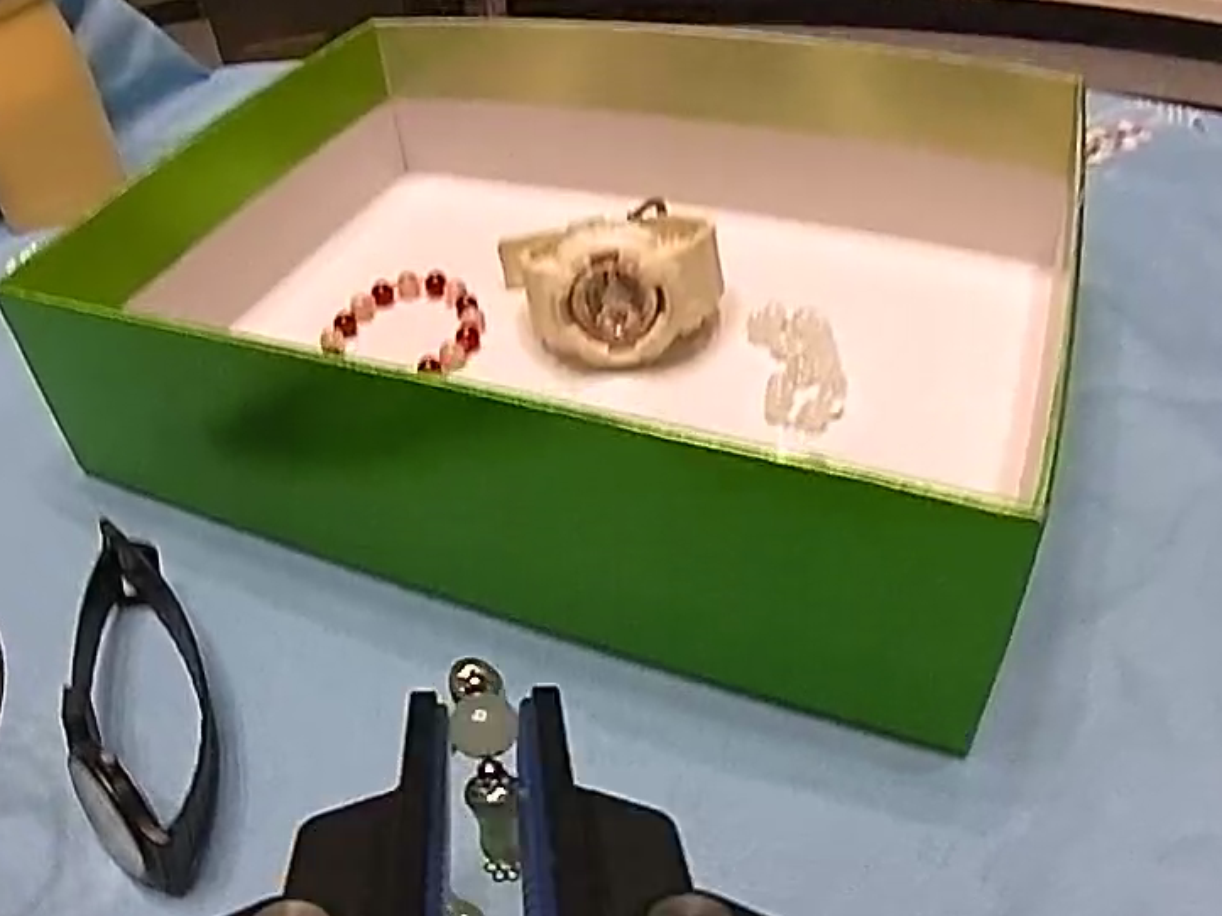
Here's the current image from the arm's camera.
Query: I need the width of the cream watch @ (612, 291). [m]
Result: 0.059 m
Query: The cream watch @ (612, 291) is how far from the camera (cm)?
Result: 30.4 cm
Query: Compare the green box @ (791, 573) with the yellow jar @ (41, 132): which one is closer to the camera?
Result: the green box
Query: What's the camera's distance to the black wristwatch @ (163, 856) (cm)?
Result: 19.5 cm
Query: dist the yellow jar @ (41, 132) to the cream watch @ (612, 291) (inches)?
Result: 12.3 in
